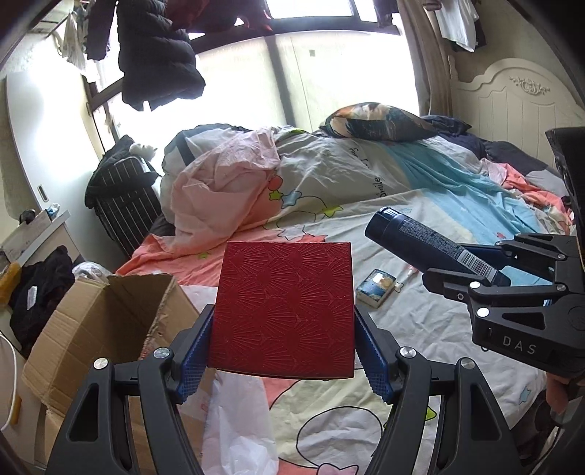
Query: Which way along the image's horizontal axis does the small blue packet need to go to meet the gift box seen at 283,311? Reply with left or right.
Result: left
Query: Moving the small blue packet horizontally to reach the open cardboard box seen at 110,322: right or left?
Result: left
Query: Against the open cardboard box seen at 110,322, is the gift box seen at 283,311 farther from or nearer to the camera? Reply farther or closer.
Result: closer
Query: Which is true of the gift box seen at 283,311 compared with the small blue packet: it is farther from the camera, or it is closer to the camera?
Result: closer
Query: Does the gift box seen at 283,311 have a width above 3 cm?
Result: yes
